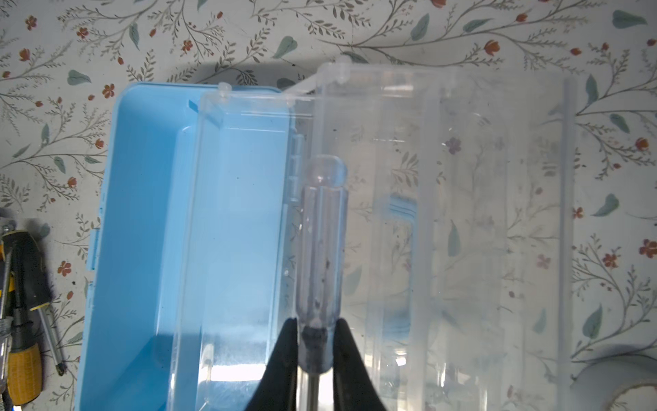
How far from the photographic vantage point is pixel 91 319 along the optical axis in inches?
7.25

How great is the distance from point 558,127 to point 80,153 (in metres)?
0.53

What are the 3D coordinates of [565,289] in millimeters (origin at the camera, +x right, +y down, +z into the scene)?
(239, 80, 220)

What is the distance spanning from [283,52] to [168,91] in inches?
5.14

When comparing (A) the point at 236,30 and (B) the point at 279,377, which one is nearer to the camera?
(B) the point at 279,377

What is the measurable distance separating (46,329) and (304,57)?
1.335ft

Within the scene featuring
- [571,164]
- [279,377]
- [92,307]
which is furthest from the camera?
[571,164]

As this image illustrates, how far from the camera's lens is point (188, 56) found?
0.887 ft

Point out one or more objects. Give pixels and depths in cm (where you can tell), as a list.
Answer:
- clear-handled screwdriver [321,248]
- light-blue case [142,231]: 22.5 cm

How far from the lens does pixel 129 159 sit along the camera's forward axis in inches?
8.13

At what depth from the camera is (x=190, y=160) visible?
0.26m

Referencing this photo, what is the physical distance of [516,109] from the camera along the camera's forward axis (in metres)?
0.23

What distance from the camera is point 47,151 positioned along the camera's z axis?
278 mm

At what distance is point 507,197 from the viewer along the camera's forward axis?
0.23 metres

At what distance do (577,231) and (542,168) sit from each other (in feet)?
0.21

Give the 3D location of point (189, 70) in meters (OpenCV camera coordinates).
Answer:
(-0.148, -0.142, 0.269)

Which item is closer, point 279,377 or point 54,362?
point 279,377

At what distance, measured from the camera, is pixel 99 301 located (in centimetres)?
19.0
